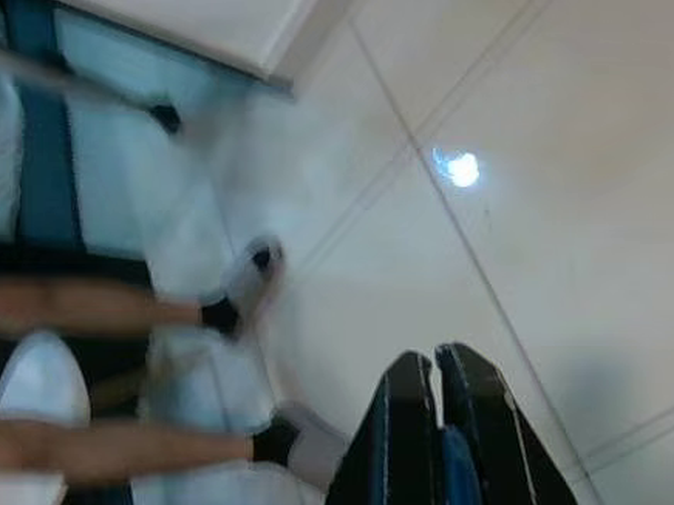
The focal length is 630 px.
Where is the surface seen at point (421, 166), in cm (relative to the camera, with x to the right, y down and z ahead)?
(13.1, -13.4, 98.0)

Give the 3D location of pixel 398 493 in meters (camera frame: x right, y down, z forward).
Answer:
(0.007, 0.028, 0.070)

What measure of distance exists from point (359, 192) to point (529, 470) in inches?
39.90

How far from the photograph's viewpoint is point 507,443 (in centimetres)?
7.8

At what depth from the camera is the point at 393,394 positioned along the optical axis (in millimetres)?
85

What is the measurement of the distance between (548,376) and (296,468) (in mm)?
476

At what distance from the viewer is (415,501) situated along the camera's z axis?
0.070 meters

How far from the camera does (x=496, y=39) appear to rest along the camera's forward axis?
0.900 m

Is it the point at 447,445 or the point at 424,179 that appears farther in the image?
the point at 424,179

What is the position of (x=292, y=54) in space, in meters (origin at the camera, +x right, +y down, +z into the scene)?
(-0.083, -0.382, 1.247)

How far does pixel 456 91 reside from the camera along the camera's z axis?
0.943 meters

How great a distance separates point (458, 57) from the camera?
95.1 centimetres

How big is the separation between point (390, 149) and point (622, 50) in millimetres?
389

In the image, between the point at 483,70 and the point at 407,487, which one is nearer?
the point at 407,487

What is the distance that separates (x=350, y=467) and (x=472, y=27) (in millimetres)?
955

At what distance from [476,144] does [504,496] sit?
2.854 ft

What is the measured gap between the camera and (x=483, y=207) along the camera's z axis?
0.883m

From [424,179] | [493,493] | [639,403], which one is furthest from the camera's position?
[424,179]

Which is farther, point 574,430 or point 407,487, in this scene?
point 574,430

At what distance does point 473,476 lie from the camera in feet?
0.240

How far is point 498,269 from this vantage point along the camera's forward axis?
0.848 metres

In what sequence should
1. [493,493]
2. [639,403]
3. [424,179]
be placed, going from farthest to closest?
[424,179]
[639,403]
[493,493]

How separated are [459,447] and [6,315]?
1251 millimetres
